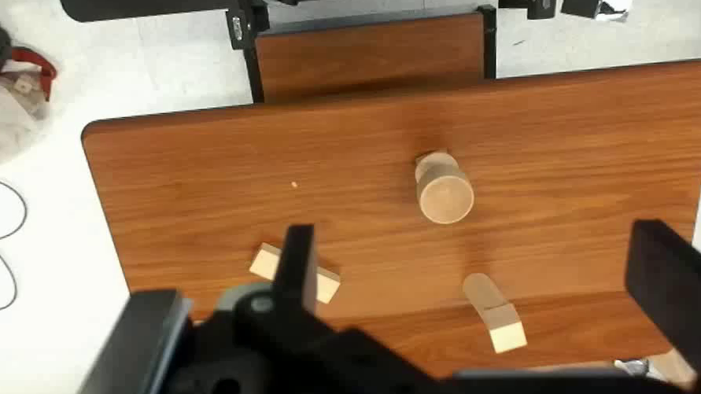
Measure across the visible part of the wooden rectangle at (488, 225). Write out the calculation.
True size ≈ 59.4 cm
Opposite edges: (121, 261), (696, 206)
Size in the image = √((696 - 121)² + (261 - 206)²) = 578 px
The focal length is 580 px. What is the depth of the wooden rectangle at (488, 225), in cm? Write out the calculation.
Distance from the camera = focal length · true size / size in the image = 580 · 59.4 / 578 = 59.6 cm
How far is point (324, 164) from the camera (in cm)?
55.5
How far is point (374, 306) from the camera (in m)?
0.634
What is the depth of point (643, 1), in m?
1.183
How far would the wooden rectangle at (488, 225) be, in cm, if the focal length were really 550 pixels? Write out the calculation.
Distance from the camera = focal length · true size / size in the image = 550 · 59.4 / 578 = 56.5 cm
